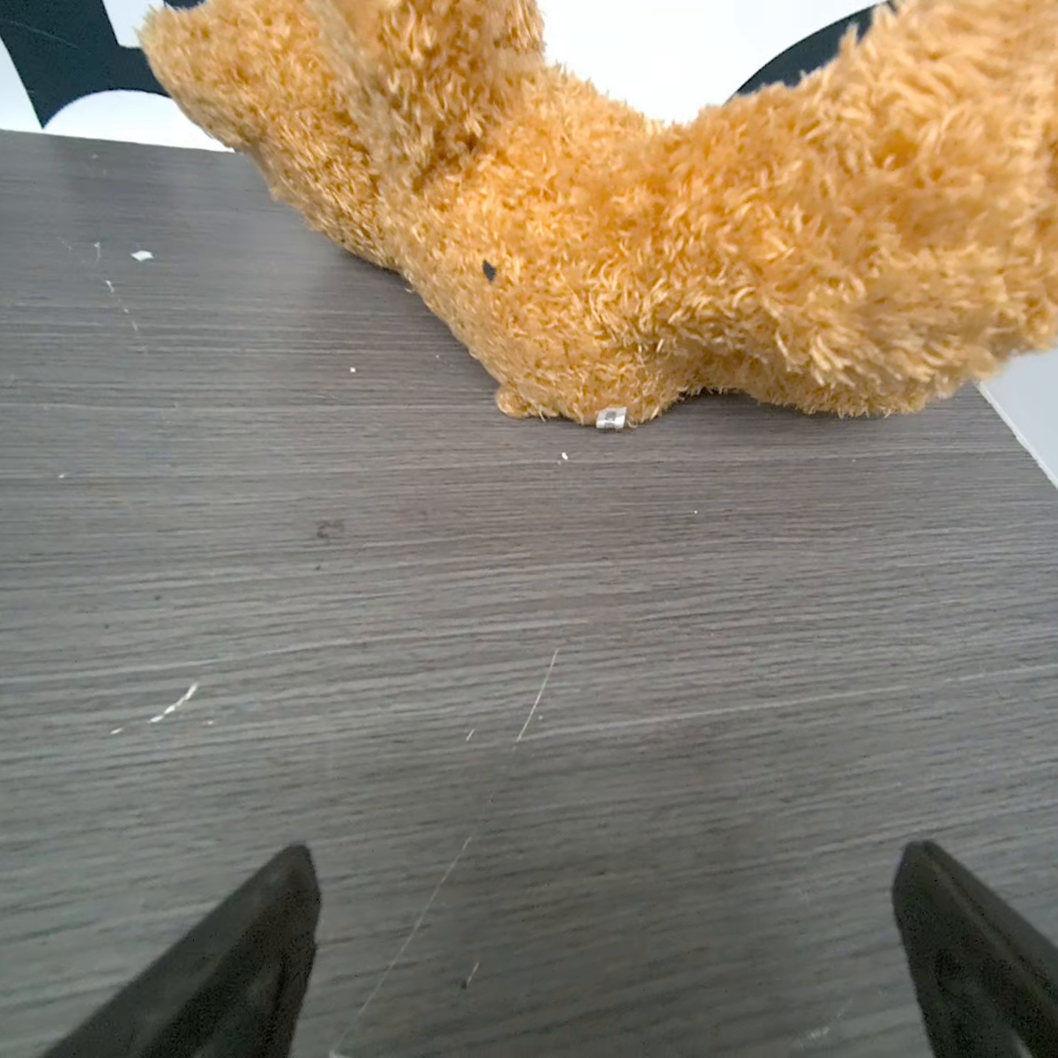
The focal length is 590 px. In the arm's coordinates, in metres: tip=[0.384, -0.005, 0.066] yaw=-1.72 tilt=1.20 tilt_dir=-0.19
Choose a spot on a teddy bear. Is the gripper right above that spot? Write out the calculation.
Teddy bear: pixel (823, 248)
Going straight down, the gripper lands at: (579, 940)
Gap right in the image ≈ 0.038 m
Gap up in the image ≈ 0.096 m
Image right, in the arm's axes = (cos(yaw), sin(yaw)) = (cos(-1.72), sin(-1.72)) = (-0.149, -0.989)
Image up, in the arm's axes = (-sin(yaw), cos(yaw)) = (0.989, -0.149)
Move = gap right × image right + gap up × image up = 0.038 × (-0.149, -0.989) + 0.096 × (0.989, -0.149) = (0.089, -0.052) m
New position = tip + move = (0.384, -0.005) + (0.089, -0.052) = (0.473, -0.057) m
Length of the move = √(0.089² + (-0.052)²) = 0.103 m
Lined up (within 0.02 m)? 0.103 ≥ 0.02, so no
